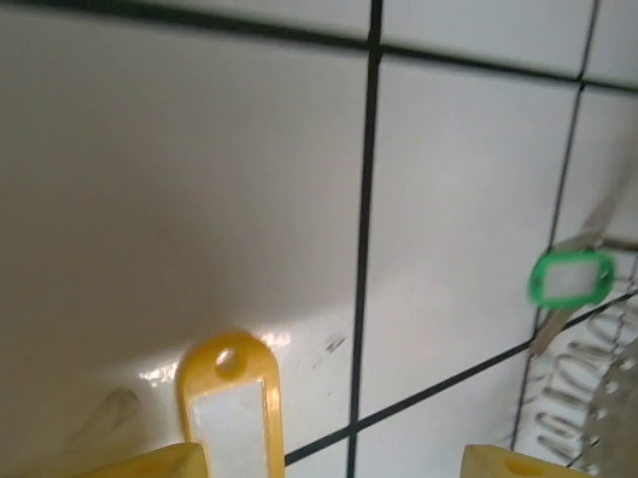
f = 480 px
If this photo were flipped top to bottom, would the green tag near (571, 275) appear to the left or right of the yellow plastic tag near (230, 414)?
[a] right
[b] left
a
From the camera's view, which side of the yellow plastic tag near (230, 414) should I push, right or left, to slide it away from the green tag near (571, 275)?
[a] right
[b] left
a
